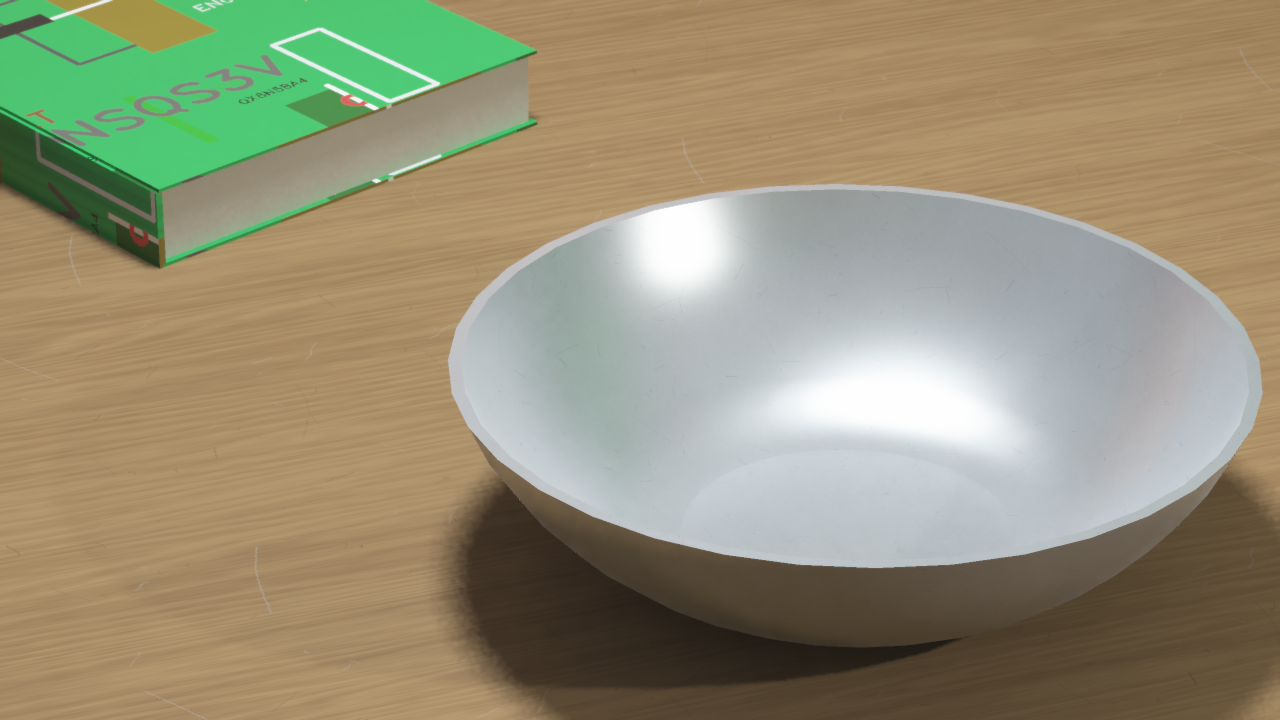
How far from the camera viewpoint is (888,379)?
1.039 m

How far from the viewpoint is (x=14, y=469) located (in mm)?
1024

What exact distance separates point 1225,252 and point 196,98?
0.278 m

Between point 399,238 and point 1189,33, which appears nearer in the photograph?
point 399,238

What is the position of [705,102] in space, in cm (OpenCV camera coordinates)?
(1.8, -7.2, 121.0)

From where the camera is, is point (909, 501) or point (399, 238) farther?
point (399, 238)

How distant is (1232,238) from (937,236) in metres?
0.123

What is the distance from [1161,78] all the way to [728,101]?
0.409 ft

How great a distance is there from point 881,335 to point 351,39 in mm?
219

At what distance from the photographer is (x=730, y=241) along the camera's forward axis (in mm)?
1045

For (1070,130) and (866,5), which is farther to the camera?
(866,5)

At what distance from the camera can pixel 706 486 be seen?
100.9cm

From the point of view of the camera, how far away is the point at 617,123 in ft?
3.928

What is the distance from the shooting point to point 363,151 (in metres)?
1.156

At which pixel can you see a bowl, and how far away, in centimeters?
(854, 406), 103.6 centimeters

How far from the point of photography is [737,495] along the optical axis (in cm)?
100.6

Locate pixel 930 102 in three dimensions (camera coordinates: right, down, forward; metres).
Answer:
(0.082, -0.072, 1.210)

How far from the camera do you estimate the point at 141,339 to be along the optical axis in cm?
108.3
